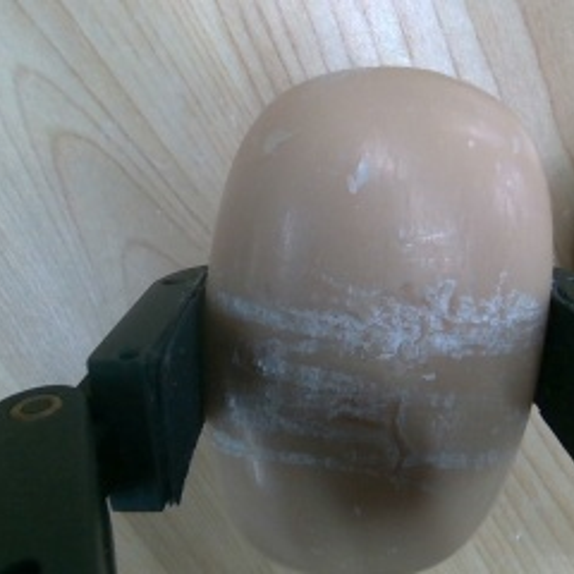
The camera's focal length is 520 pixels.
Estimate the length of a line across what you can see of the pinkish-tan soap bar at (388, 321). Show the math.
True span ≈ 5.0 cm
Edge pixels: (206, 321), (544, 321)
Apparent span = 544 - 206 = 338 px
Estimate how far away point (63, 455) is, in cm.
5.6
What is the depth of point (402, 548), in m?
0.079
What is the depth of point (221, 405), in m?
0.078
